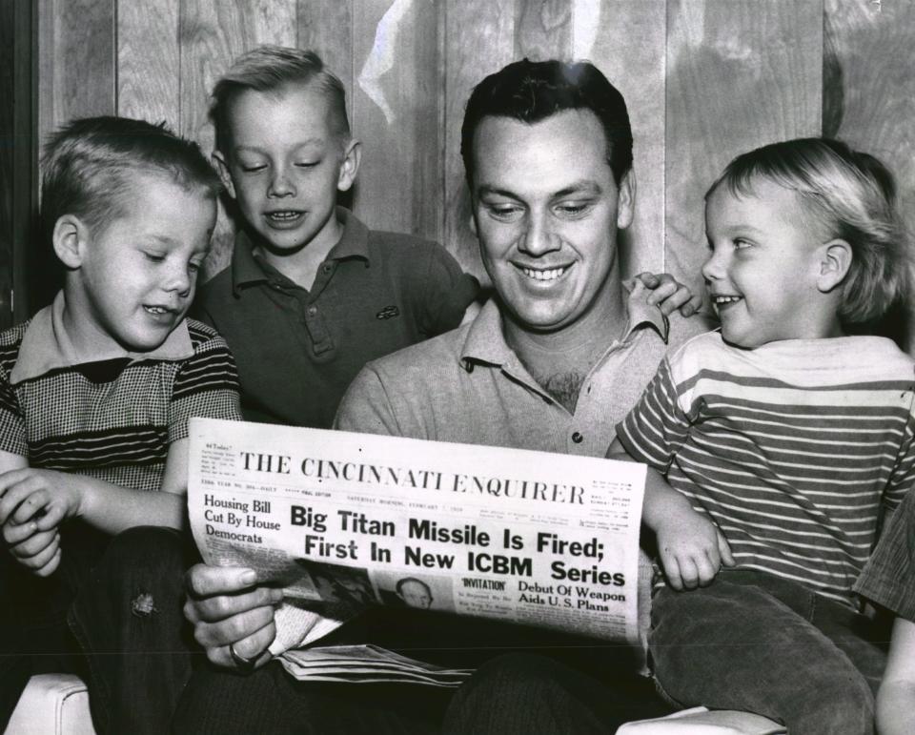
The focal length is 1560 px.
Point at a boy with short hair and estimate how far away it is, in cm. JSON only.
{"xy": [319, 248], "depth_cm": 168.3}
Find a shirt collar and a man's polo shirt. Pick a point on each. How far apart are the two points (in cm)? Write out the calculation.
Shirt collar: pixel (502, 355), depth ≈ 154.7 cm
Man's polo shirt: pixel (504, 389), depth ≈ 155.1 cm
Offset in the image plane ≈ 3.4 cm
Depth offset = 155.1 − 154.7 = 0.4 cm
Straight-line distance = √(offset in the image plane² + depth offset²) = √(3.4² + 0.4²) = 3.4 cm
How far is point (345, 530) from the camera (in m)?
1.248
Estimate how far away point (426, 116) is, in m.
1.649
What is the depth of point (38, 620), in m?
1.444
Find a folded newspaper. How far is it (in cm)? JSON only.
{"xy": [413, 537], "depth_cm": 123.9}
